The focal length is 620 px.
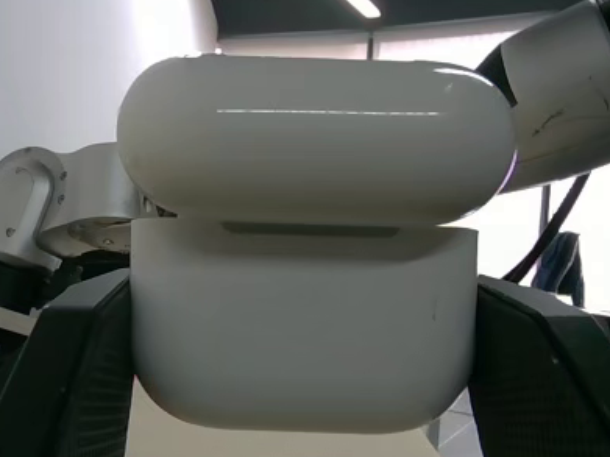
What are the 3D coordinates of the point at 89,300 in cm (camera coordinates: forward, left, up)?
(8.1, 2.9, -1.0)

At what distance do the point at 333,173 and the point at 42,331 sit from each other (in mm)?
40

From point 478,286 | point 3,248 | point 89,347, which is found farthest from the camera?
point 3,248

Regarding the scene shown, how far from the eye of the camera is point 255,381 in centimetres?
8.3

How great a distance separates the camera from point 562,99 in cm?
27.4

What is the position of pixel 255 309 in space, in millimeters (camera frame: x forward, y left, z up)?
(83, 7, -11)

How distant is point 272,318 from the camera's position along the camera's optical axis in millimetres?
83

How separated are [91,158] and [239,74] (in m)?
0.259

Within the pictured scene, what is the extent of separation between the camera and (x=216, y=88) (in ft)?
0.242

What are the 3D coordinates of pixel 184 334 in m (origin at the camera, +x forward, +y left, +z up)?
(0.082, 0.016, -0.015)

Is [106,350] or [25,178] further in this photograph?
[25,178]

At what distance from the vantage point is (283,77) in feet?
0.245

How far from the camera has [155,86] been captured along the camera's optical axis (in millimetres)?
75

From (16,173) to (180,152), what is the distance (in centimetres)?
28.1

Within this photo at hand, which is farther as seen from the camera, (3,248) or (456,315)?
(3,248)

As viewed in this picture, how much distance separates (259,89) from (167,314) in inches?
1.28

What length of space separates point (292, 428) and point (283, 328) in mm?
15

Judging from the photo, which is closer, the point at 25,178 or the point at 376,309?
the point at 376,309

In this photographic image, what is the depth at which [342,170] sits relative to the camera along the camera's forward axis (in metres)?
0.074

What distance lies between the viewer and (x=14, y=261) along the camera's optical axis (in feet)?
1.005

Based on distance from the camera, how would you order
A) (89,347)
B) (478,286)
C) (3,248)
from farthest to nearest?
(3,248) → (478,286) → (89,347)

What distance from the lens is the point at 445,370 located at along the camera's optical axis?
0.086 m
